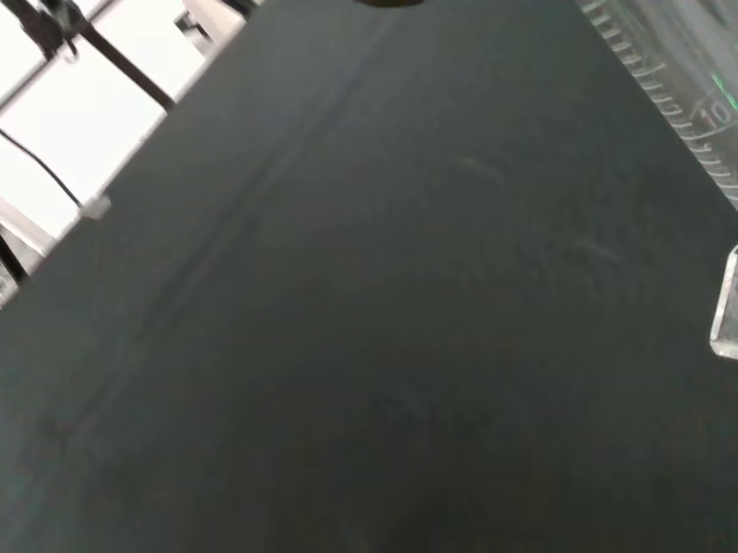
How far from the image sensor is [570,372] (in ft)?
0.749

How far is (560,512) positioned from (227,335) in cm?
20.5

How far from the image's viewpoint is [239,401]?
1.040 feet

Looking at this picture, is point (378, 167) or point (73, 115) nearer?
point (378, 167)

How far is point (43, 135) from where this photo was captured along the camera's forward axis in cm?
215.5

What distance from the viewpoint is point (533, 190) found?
295mm

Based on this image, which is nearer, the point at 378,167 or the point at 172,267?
the point at 378,167

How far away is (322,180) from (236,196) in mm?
78

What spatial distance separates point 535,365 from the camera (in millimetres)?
237

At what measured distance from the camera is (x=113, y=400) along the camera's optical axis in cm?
38.1

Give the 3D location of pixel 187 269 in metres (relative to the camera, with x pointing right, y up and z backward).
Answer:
(-0.113, 0.005, -0.430)

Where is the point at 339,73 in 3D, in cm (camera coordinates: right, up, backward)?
(-2.2, 14.1, -48.6)

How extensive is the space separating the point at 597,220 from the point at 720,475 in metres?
0.108

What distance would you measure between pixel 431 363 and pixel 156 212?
0.318 meters

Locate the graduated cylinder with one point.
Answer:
(692, 103)

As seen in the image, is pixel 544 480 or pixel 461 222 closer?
pixel 544 480

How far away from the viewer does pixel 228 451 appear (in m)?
0.300

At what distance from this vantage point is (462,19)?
0.431 meters
